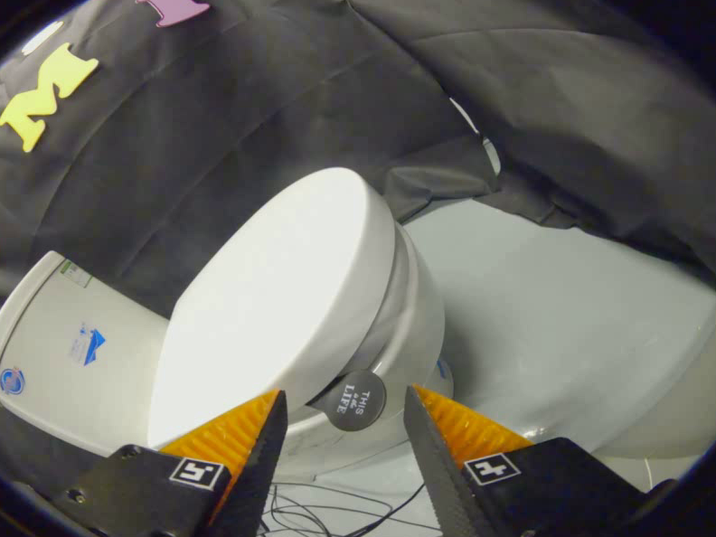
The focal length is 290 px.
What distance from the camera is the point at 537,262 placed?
1.734ft

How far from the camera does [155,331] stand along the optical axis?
1.577 feet

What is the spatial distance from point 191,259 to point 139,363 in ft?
2.046

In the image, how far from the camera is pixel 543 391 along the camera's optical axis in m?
0.350

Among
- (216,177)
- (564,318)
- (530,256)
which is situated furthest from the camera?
(216,177)

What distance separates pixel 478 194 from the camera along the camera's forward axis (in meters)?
0.802

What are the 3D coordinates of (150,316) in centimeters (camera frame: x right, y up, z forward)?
(-44.2, -11.5, 49.7)

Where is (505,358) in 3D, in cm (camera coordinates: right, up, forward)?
(25.9, -17.6, 43.7)

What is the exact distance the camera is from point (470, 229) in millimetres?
702

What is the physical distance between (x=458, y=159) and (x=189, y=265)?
1011mm

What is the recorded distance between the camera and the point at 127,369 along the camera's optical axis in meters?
0.353

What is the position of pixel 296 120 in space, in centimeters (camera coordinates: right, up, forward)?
(-18.6, 52.9, 77.9)

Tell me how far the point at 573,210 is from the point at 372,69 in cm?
66.0

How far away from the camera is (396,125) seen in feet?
2.574

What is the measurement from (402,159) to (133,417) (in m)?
1.051

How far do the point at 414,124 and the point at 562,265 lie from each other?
0.620 metres

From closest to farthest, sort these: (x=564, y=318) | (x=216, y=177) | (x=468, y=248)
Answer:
(x=564, y=318), (x=468, y=248), (x=216, y=177)

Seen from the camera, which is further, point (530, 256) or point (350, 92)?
point (350, 92)

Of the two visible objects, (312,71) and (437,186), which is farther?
(437,186)

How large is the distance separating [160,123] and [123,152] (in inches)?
6.12

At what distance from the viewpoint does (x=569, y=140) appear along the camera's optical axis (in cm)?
34.8

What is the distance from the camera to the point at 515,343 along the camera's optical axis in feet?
1.467

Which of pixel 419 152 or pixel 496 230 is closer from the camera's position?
pixel 496 230
